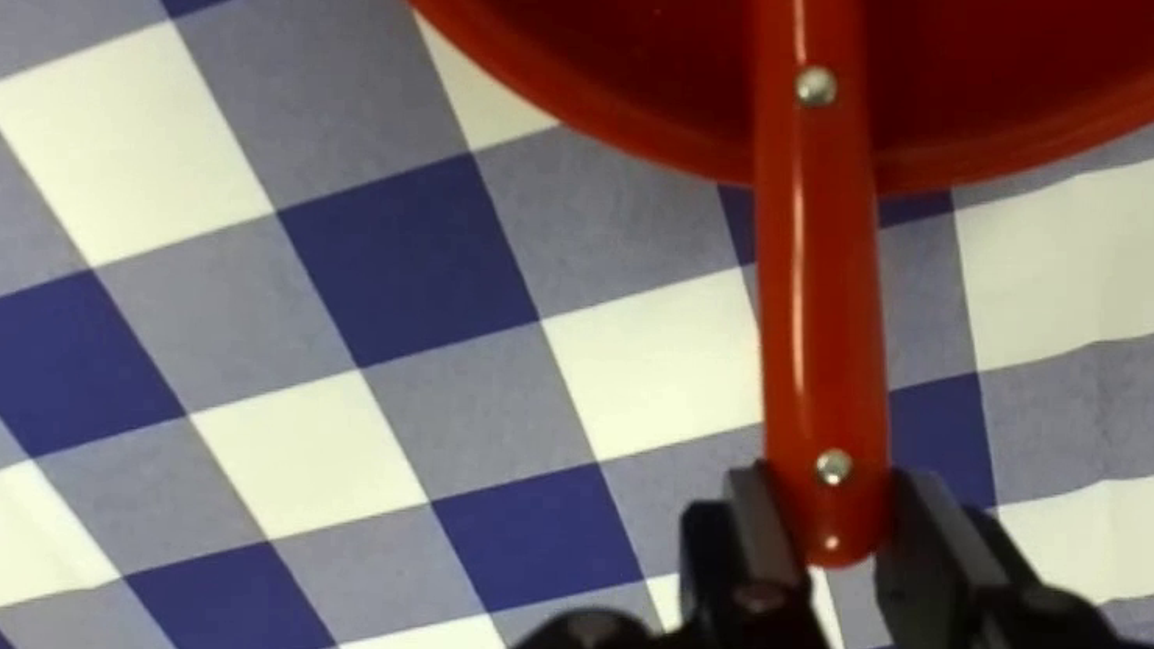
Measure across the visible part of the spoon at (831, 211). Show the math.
True size ≈ 1.7 cm
Endpoints: (755, 215), (875, 210)
Apparent size = √((875 − 755)² + (215 − 210)²) = 120 px
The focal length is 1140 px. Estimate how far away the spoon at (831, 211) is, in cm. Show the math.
Distance = focal length × true size / apparent size = 1140 × 1.7 / 120 = 16.1 cm
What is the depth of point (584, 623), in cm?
12.0
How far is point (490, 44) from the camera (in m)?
0.154
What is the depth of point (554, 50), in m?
0.158
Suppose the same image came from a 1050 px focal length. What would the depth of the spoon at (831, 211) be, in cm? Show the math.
Distance = focal length × true size / apparent size = 1050 × 1.7 / 120 = 14.9 cm
